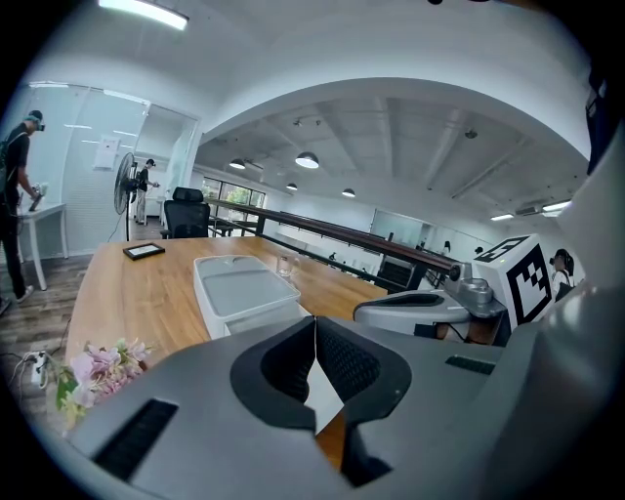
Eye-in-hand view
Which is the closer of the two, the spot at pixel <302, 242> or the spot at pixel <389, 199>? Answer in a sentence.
When the spot at pixel <302, 242> and the spot at pixel <389, 199> are compared by distance to the camera, the closer is the spot at pixel <389, 199>.
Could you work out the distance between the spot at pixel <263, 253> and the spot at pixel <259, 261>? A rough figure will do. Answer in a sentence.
distance from the spot at pixel <263, 253> to the spot at pixel <259, 261> is roughly 34 centimeters
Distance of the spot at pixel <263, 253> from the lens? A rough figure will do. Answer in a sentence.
Measured from the camera, the spot at pixel <263, 253> is 78 centimeters away.
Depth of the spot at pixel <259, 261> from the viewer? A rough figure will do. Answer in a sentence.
The spot at pixel <259, 261> sits 46 centimeters from the camera.
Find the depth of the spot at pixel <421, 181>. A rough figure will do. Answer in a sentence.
The z-distance from the camera to the spot at pixel <421, 181> is 420 centimeters.
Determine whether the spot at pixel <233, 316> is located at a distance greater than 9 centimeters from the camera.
Yes.
